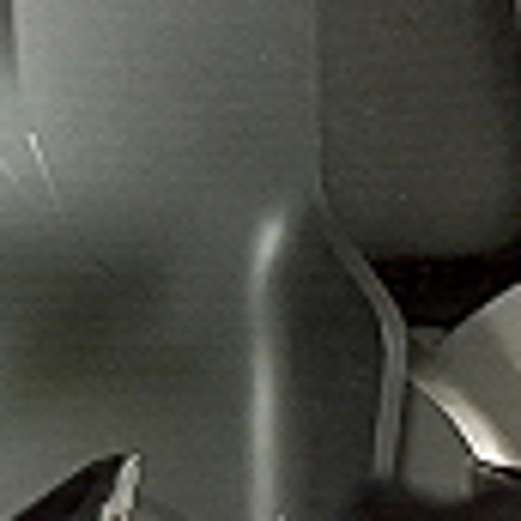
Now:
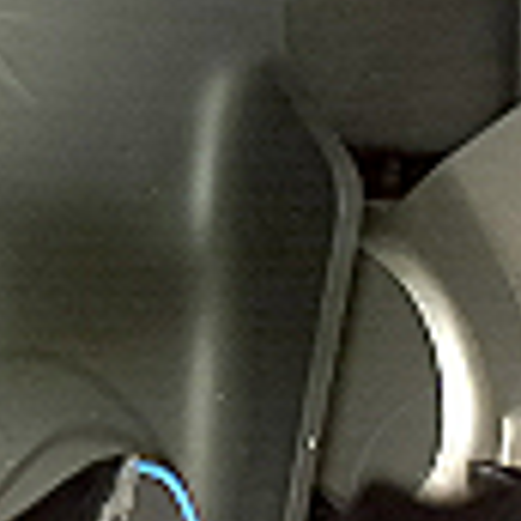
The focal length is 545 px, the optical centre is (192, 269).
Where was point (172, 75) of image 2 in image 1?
[226, 228]
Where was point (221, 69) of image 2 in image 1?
[268, 218]
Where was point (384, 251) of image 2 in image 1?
[431, 384]
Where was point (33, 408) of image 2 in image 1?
out of view
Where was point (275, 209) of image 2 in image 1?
[325, 342]
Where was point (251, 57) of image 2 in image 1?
[294, 205]
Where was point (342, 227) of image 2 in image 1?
[389, 362]
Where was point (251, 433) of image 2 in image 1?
out of view
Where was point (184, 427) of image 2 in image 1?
out of view
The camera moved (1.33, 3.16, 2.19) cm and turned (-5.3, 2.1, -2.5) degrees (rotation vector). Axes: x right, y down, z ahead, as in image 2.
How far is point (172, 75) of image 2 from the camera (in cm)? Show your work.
Same point in image 1: (226, 228)
Lens distortion: small
Corrected for the turn = (226, 228) rotated by (5.3, -2.1, 2.5) degrees = (209, 178)
Shift in y = 178 - 75 = 103 px
Pixels from centre = 178 - 269 = -91 px
Depth = (focal length * move down - pixels from centre * move ahead) / shift = (545 * 3.16 - (-91) * 2.19) / 103 = (1722.2 - (-199.29)) / 103 = 1921.49 / 103 = 18.7 cm
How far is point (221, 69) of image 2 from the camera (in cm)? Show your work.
Same point in image 1: (268, 218)
Lens distortion: small
Corrected for the turn = (268, 218) rotated by (5.3, -2.1, 2.5) degrees = (252, 170)
Shift in y = 170 - 69 = 101 px
Pixels from centre = 170 - 269 = -99 px
Depth = (focal length * move down - pixels from centre * move ahead) / shift = (545 * 3.16 - (-99) * 2.19) / 101 = (1722.2 - (-216.81)) / 101 = 1939.01 / 101 = 19.2 cm
